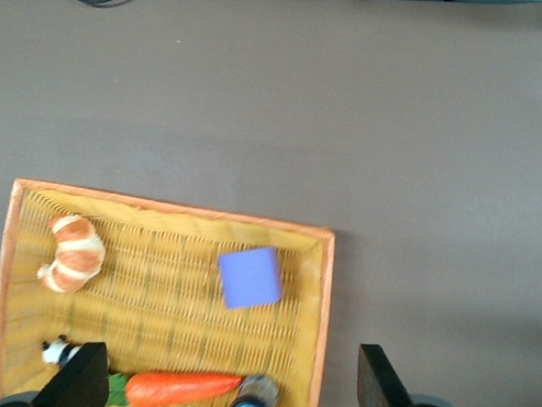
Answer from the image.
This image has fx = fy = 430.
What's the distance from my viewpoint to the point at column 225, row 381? 0.509 meters.
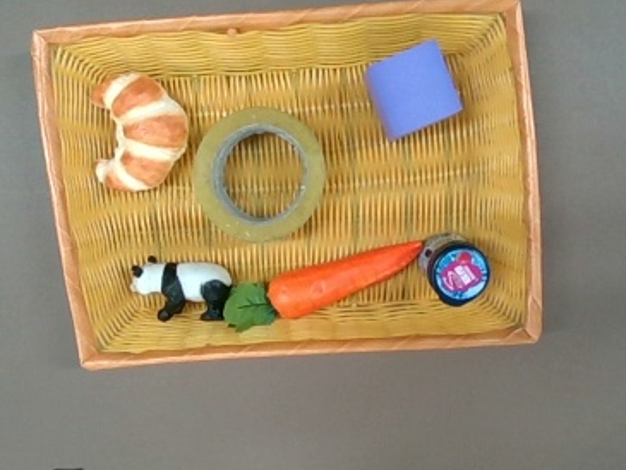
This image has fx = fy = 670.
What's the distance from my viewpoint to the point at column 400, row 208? 0.601 meters.
